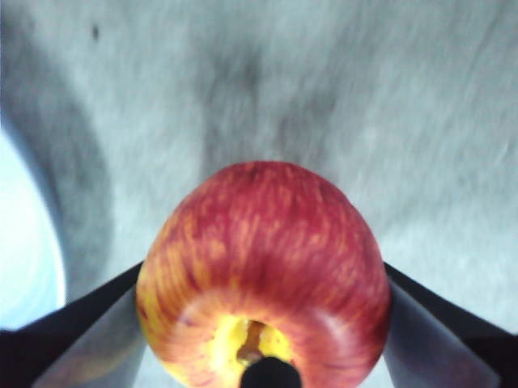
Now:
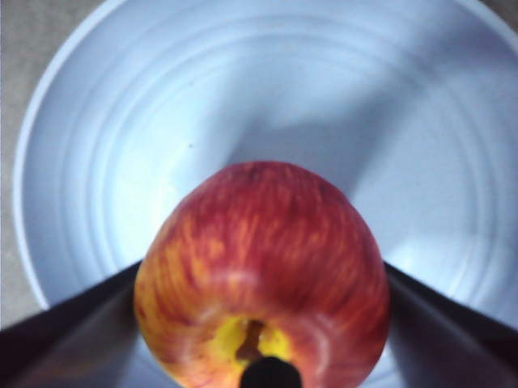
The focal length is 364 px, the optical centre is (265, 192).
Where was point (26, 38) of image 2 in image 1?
out of view
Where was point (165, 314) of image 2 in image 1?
moved
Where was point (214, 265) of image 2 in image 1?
moved
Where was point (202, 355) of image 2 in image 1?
moved
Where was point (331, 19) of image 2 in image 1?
out of view
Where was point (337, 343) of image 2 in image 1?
moved
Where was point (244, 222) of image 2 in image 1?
moved
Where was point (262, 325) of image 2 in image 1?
moved
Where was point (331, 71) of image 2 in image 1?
out of view
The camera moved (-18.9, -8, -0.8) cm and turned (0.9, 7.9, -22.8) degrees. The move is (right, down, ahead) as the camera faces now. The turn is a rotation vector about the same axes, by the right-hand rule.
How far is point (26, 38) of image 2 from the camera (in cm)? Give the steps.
Same point in image 1: out of view, so can't triangulate
Estimated depth ≈ 13.9 cm
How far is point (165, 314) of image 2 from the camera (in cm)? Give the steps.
Same point in image 1: it moved, so can't triangulate
Estimated depth ≈ 8.5 cm
